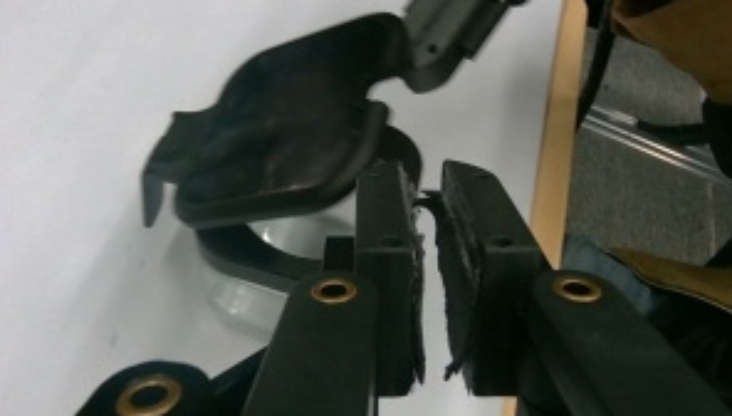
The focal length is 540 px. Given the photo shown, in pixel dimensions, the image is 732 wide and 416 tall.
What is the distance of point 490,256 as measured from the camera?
8.0cm

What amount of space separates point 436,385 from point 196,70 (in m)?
0.216

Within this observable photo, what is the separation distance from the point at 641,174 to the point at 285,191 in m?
1.217

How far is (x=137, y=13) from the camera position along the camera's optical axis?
0.323 metres

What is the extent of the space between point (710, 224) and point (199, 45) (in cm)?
120.4

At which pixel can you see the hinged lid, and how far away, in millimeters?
(283,125), 169 millimeters

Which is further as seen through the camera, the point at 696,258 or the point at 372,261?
the point at 696,258

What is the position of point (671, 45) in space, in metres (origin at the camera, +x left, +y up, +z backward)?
(-0.152, 0.081, -0.261)

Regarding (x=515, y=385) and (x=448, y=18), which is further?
(x=448, y=18)

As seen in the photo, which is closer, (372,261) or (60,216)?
(372,261)

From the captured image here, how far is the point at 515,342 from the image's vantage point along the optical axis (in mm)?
82

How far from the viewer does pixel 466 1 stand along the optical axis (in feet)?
0.532

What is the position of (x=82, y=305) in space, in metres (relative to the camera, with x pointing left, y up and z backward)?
(0.122, -0.042, -0.235)

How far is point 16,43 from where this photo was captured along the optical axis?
0.295m

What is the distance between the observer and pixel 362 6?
36.5cm

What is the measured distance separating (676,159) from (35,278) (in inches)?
52.41

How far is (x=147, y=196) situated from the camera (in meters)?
0.210

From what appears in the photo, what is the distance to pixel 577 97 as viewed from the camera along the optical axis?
14.49 inches
